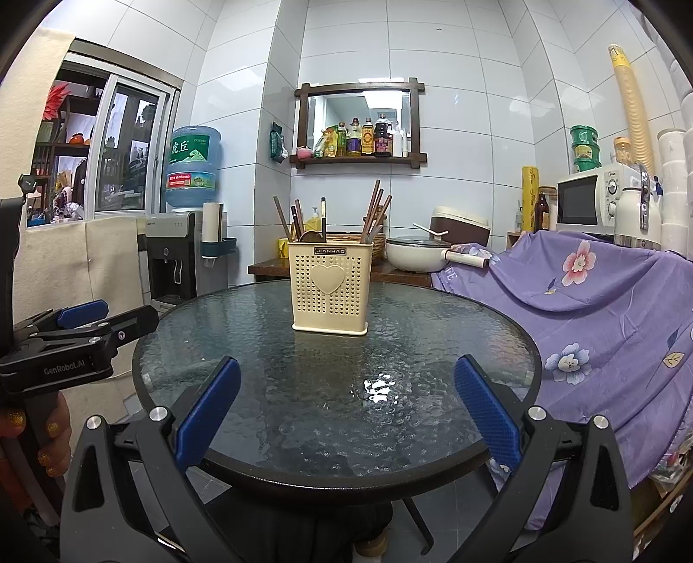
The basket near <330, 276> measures 13.2cm across.
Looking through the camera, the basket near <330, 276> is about 43.9cm away.
